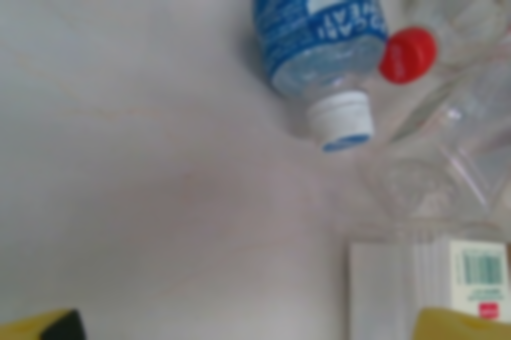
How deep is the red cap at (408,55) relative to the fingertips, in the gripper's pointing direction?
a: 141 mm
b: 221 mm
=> a: 141 mm
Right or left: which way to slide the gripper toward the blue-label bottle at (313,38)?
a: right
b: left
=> a: right
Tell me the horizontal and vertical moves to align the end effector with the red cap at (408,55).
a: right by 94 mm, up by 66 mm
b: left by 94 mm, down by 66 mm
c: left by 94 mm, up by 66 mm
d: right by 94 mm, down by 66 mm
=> a: right by 94 mm, up by 66 mm
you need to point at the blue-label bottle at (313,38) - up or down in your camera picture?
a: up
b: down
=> a: up
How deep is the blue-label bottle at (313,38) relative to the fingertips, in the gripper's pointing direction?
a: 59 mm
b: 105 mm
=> b: 105 mm
